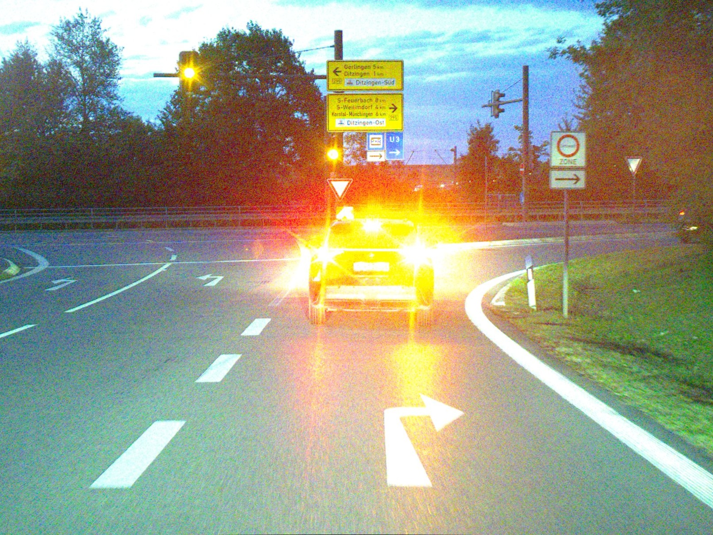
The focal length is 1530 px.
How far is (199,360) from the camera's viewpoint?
698 inches

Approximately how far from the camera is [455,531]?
8.02 metres

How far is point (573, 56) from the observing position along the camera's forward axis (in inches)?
1152

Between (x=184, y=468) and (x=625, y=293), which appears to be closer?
(x=184, y=468)

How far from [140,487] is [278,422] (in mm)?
3025

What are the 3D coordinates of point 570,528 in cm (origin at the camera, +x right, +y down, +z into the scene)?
(114, 138, 815)

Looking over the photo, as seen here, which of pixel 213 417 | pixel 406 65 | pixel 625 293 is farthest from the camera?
pixel 406 65

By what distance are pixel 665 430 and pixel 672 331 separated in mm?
12320

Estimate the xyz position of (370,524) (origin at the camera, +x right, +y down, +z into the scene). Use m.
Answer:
(0.07, 1.35, 8.08)

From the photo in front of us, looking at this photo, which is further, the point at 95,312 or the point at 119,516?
the point at 95,312

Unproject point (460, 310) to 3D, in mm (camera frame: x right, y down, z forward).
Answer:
(1841, 742, 26937)

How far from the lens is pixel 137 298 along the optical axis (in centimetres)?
3051

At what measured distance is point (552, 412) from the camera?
13.2m

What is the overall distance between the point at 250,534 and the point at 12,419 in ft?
18.0

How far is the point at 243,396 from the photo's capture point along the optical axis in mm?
14094

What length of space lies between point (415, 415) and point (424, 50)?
1486 inches

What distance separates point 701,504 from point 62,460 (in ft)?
14.3

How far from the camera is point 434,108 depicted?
49.9 meters

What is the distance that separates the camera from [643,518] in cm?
847

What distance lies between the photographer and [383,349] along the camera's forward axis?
1908cm

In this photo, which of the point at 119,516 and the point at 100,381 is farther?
the point at 100,381

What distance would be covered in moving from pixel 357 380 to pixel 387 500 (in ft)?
21.7

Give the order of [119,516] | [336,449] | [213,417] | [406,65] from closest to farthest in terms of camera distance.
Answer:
[119,516] → [336,449] → [213,417] → [406,65]
